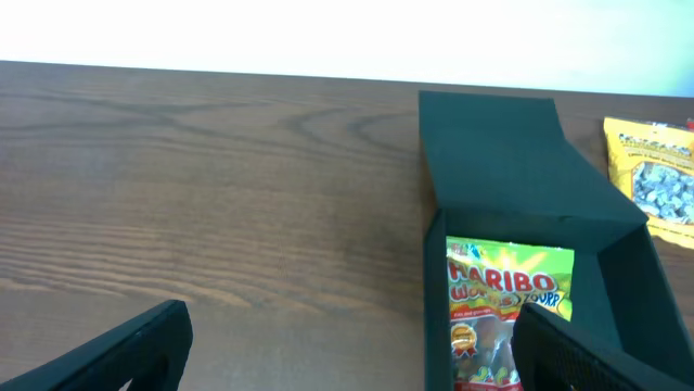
Relative to the box @ (522,193), the gripper is on the left.
Increasing the gripper's distance from the Haribo bag @ (504,275) requires a lateral move to the left.
Considering only the image's vertical axis, the way the box @ (522,193) lies from the Haribo bag @ (504,275) is up.
